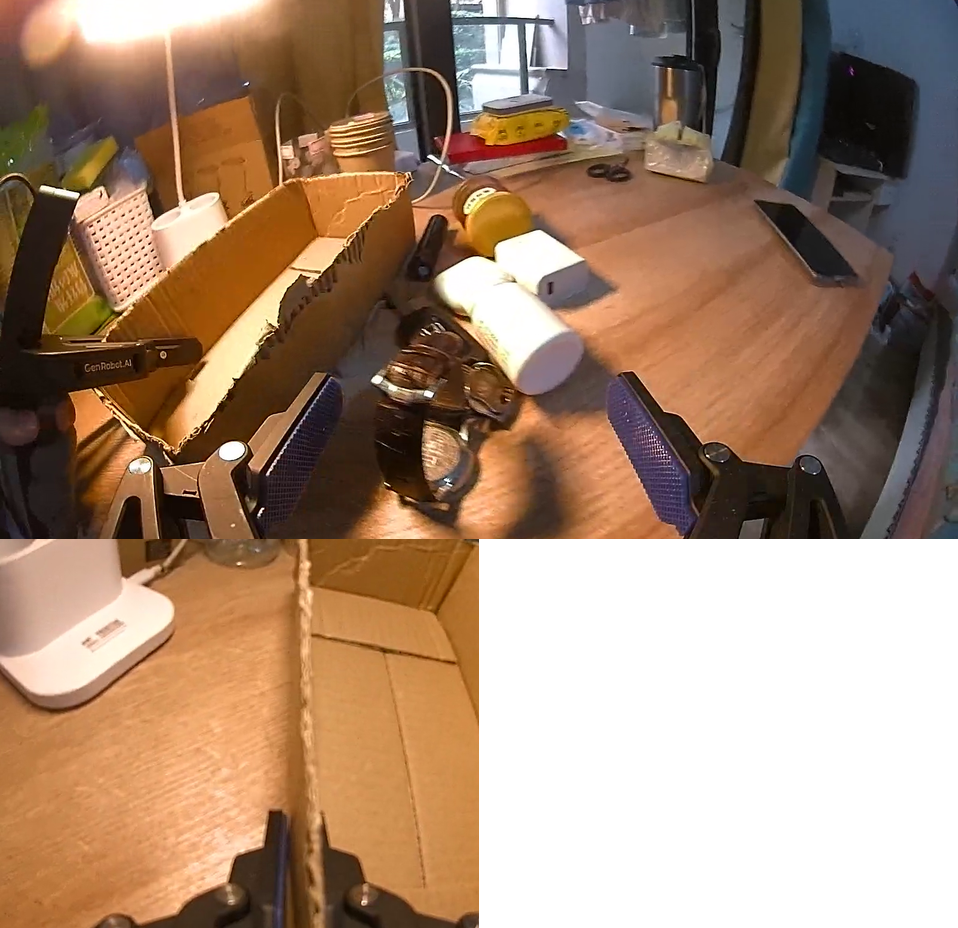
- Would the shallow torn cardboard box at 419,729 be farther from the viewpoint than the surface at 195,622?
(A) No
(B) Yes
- (A) No
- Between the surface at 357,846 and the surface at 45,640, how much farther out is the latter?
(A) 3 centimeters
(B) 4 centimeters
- (B) 4 centimeters
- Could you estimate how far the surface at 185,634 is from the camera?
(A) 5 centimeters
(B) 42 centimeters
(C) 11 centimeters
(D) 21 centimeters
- (D) 21 centimeters
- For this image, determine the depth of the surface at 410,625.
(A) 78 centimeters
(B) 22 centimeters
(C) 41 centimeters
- (B) 22 centimeters
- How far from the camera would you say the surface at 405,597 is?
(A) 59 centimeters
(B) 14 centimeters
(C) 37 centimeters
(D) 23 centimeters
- (D) 23 centimeters
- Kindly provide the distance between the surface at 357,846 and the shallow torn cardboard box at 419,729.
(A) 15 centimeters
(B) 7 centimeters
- (B) 7 centimeters
